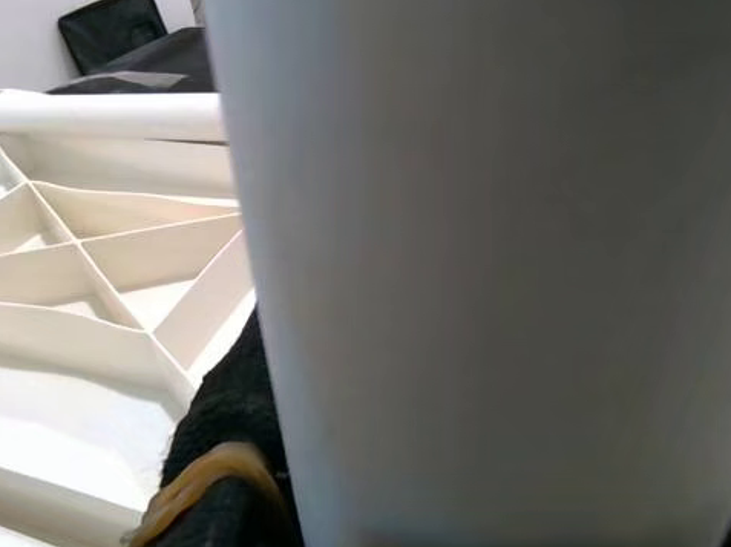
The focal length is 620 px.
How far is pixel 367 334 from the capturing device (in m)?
0.054

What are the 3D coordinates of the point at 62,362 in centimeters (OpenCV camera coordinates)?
(-11.3, 3.3, 24.1)

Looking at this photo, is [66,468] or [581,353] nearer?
[581,353]

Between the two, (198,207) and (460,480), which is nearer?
(460,480)

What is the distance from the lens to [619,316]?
48 millimetres

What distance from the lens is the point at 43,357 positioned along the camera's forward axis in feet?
0.799

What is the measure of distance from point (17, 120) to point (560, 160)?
17.53 inches

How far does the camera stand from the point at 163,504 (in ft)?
0.213

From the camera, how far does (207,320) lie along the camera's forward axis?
246 mm

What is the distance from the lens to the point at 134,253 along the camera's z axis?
283 mm

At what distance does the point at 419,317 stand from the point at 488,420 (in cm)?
1.2

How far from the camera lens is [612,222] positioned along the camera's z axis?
44 mm

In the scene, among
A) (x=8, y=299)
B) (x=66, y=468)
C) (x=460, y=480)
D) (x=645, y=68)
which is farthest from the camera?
(x=8, y=299)

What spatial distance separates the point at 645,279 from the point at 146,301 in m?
0.251

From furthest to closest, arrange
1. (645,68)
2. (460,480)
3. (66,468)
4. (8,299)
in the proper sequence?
1. (8,299)
2. (66,468)
3. (460,480)
4. (645,68)

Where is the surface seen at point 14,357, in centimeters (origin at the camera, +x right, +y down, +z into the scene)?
(-13.3, 3.2, 24.6)

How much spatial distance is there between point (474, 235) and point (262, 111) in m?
0.020

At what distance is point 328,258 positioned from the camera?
0.172 ft

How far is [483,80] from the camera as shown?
41 millimetres

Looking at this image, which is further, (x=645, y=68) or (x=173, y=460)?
(x=173, y=460)

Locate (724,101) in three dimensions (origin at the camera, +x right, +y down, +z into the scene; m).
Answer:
(0.024, -0.011, 0.040)

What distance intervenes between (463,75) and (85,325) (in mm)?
226
